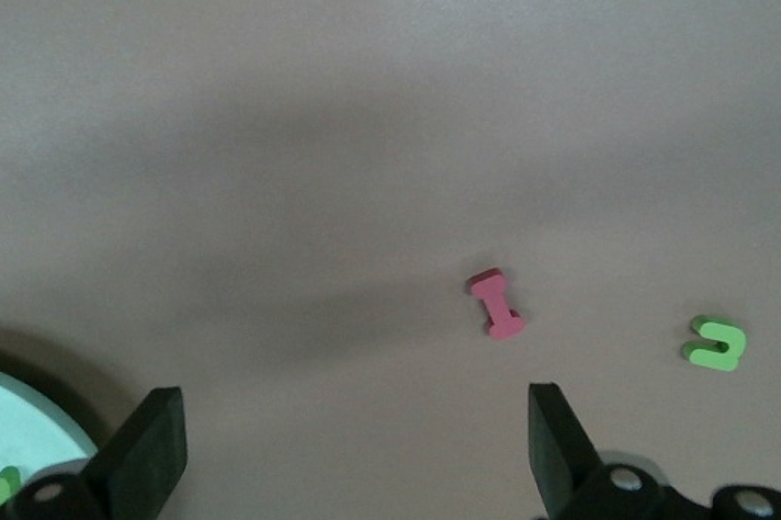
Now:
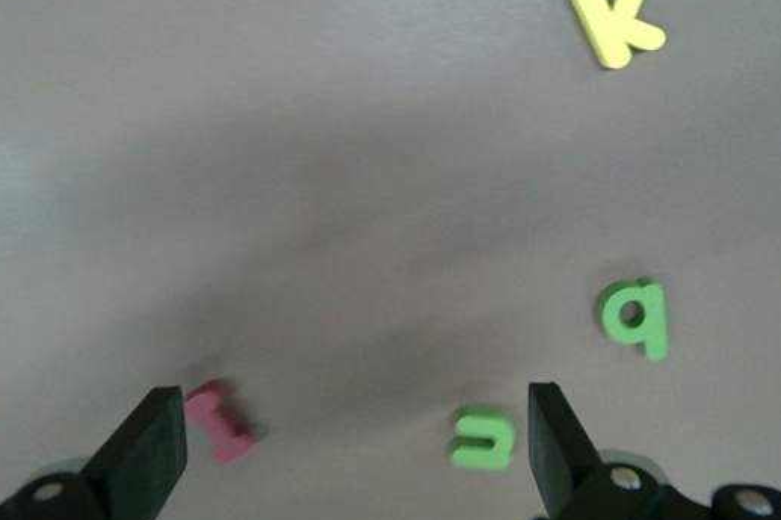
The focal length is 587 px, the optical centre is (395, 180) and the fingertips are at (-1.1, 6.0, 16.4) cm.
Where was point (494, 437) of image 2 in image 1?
[730, 342]
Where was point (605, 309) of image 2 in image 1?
out of view
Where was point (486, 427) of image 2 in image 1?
[722, 333]
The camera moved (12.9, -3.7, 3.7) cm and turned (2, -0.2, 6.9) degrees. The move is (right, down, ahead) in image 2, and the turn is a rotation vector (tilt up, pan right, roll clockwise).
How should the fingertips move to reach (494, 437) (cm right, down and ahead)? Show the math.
In image 1: (730, 342)
Lens distortion: small
With the camera's turn undone = (730, 342) rotated by (-2, 0.2, -6.9) degrees = (754, 322)
Parallax in x = 754 − 494 = 260 px
Pixels from centre = 754 − 395 = 359 px
Depth = (focal length × move right − pixels from centre × move ahead) ÷ parallax = (587 × 12.9 − 359 × 3.7) ÷ 260 = (7572.3 − 1328.3) ÷ 260 = 6244 ÷ 260 = 24.0 cm
Right of the camera = (x − centre x) × depth ÷ focal length = (494 − 395) × 24.0 ÷ 587 = 4.0 cm
Down from the camera = (y − centre y) × depth ÷ focal length = (437 − 180) × 24.0 ÷ 587 = 10.5 cm
From the fingertips = (right, down, depth) − fingertips = (4.0, 10.5, 24.0) − (-1.1, 6.0, 16.4) = (5.1, 4.5, 7.6) cm
Would closing now pinch that exact spot? no
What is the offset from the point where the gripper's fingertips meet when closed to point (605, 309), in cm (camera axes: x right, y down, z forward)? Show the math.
In image 1: out of view, so can't triangulate
Depth by eye ≈ 22.6 cm
Right of the camera = (x − centre x) × depth ÷ focal length = (605 − 395) × 22.6 ÷ 587 = 8.1 cm
Down from the camera = (y − centre y) × depth ÷ focal length = (309 − 180) × 22.6 ÷ 587 = 5.0 cm
From the fingertips = (right, down, depth) − fingertips = (8.1, 5.0, 22.6) − (-1.1, 6.0, 16.4) = (9.2, -1.0, 6.2) cm
Would closing now pinch that exact spot? no
